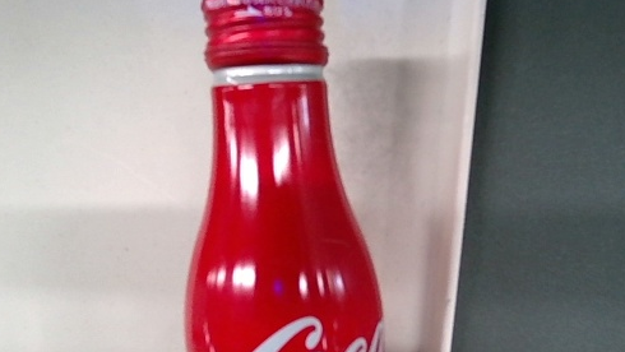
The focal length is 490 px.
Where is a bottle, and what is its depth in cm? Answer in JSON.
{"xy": [285, 313], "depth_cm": 9.6}
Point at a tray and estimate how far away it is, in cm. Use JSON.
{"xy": [58, 158], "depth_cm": 19.6}
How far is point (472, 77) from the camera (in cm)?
16.3
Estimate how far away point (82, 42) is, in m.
0.19
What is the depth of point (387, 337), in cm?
18.1
